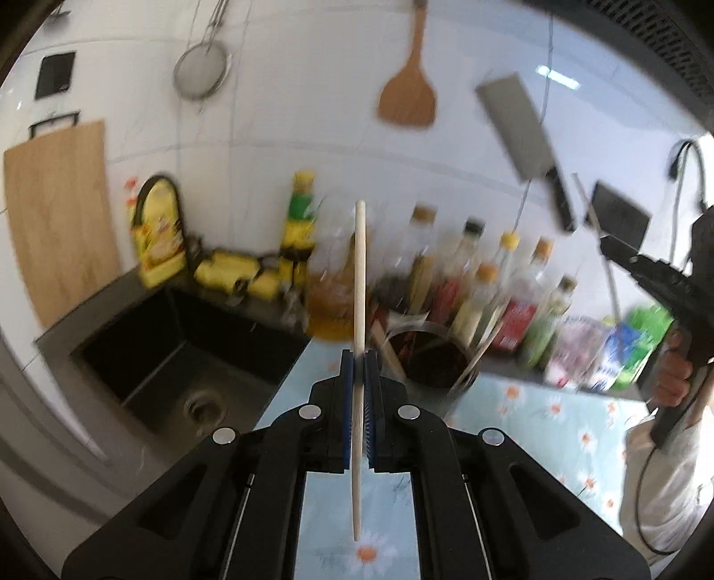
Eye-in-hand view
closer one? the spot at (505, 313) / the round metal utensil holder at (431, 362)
round metal utensil holder at (431, 362)
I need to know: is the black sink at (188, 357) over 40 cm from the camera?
Yes.
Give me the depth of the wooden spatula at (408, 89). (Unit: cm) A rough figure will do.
36
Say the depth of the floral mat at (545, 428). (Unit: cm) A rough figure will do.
35
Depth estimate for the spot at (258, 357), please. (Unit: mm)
561
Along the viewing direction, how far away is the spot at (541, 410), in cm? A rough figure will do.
39
